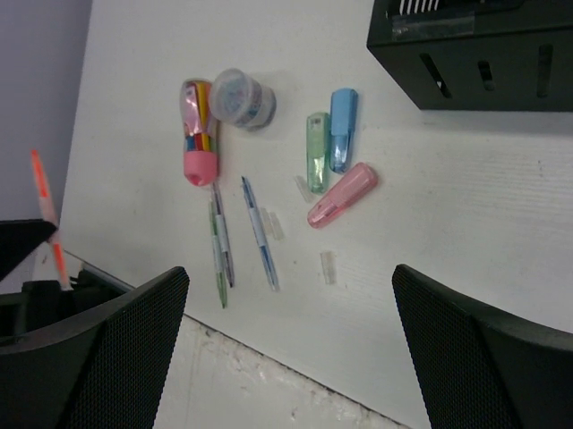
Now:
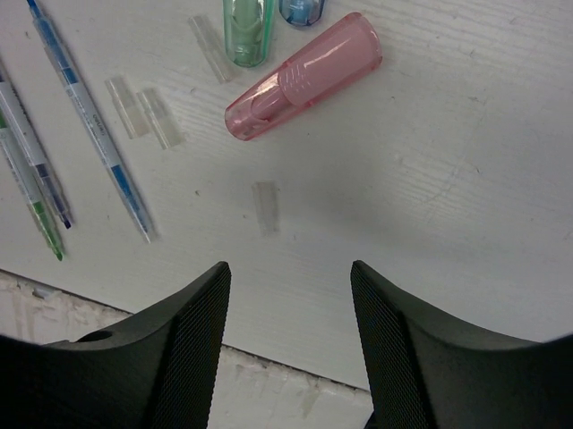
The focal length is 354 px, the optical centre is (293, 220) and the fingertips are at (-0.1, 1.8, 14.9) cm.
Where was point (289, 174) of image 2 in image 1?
[339, 246]
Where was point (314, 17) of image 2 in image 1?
[344, 168]
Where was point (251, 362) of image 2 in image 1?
[321, 389]
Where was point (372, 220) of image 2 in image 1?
[387, 270]
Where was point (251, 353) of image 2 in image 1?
[322, 384]
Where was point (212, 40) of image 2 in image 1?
[303, 184]
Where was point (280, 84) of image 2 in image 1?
[331, 197]
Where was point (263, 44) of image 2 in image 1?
[324, 182]
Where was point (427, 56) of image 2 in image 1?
[400, 176]
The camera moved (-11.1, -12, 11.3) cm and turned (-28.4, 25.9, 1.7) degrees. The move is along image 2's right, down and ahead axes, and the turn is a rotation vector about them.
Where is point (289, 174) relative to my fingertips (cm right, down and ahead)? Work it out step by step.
Same point in image 1: (339, 246)
Lens distortion: small
Corrected for the turn = (339, 246) rotated by (28.4, -25.9, -1.7) degrees = (165, 55)
Disparity in x = 165 - 289 = -124 px
Pixels from centre = 165 - 293 = -128 px
Depth = (focal length * move right - pixels from centre * move ahead) / disparity = (354 * (-11.1) - (-128) * 11.3) / (-124) = (-3929.4 - (-1446.4)) / (-124) = -2483 / (-124) = 20.0 cm
Right of the camera = (x - centre x) * depth / focal length = (289 - 293) * 20.0 / 354 = -0.2 cm
Down from the camera = (y - centre y) * depth / focal length = (174 - 220) * 20.0 / 354 = -2.6 cm
Offset = (right, down, depth) - fingertips = (-0.2, -2.6, 20.0) - (-0.1, 1.8, 14.9) = (-0.1, -4.4, 5.1) cm
Is that point where the fingertips would close? no
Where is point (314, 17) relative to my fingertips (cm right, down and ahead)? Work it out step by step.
Same point in image 1: (344, 168)
Lens distortion: small
Corrected for the turn = (344, 168) rotated by (28.4, -25.9, -1.7) degrees = (163, -55)
Disparity in x = 163 - 314 = -151 px
Pixels from centre = 163 - 293 = -130 px
Depth = (focal length * move right - pixels from centre * move ahead) / disparity = (354 * (-11.1) - (-130) * 11.3) / (-151) = (-3929.4 - (-1469)) / (-151) = -2460.4 / (-151) = 16.3 cm
Right of the camera ~ 1.0 cm
Down from the camera ~ -9.5 cm
Offset = (right, down, depth) - fingertips = (1.0, -9.5, 16.3) - (-0.1, 1.8, 14.9) = (1.1, -11.3, 1.4) cm
Is that point where the fingertips would close? no
